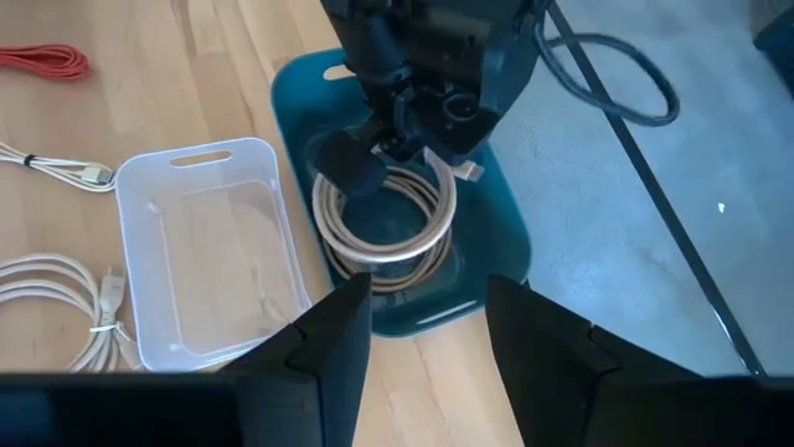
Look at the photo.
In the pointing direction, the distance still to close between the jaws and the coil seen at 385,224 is 34.3 cm.
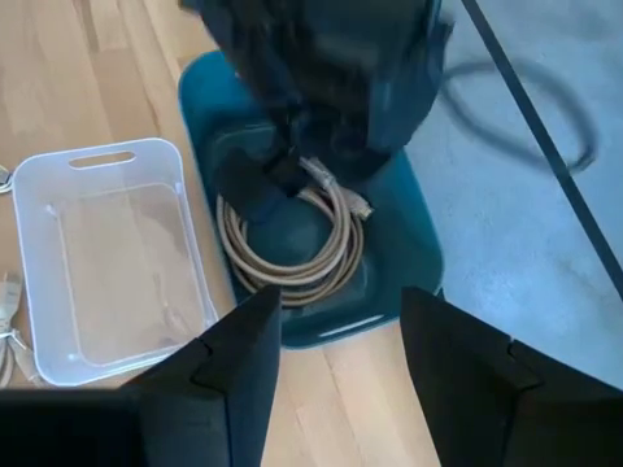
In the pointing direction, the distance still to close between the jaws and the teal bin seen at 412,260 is 27.2 cm.
